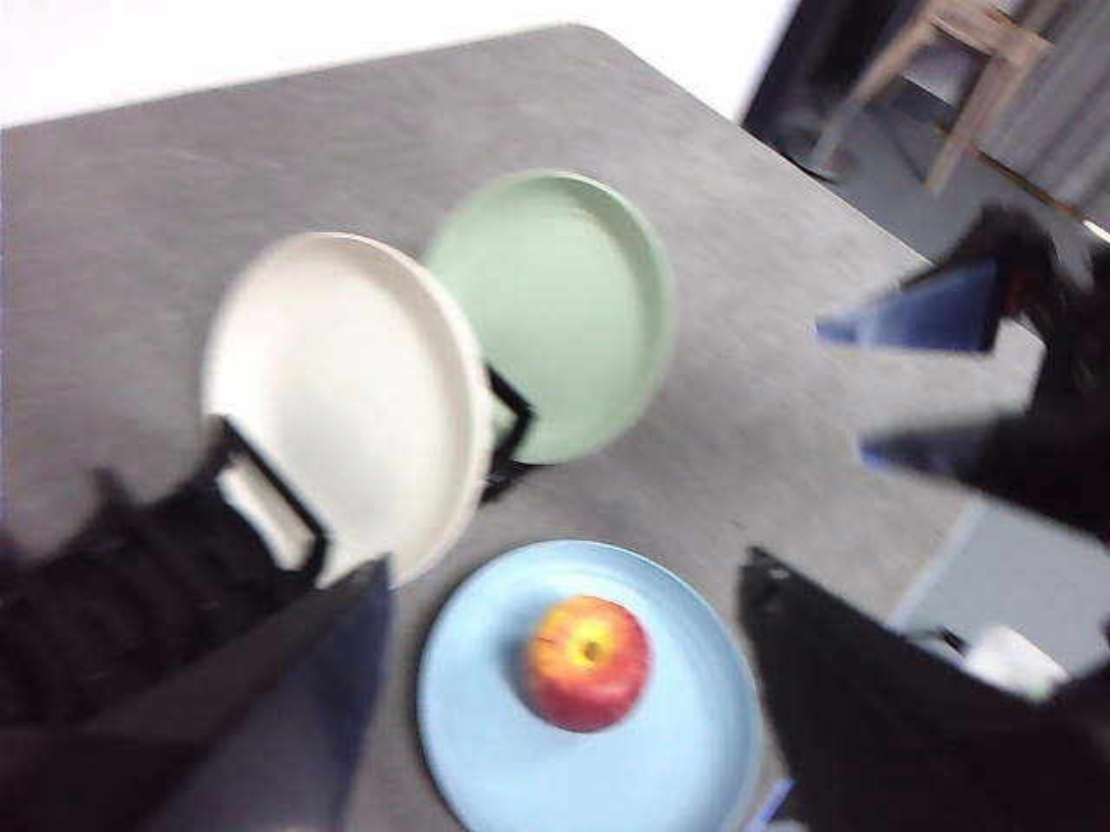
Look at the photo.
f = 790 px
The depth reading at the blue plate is 46.3 centimetres.
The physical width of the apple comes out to 6.9 centimetres.
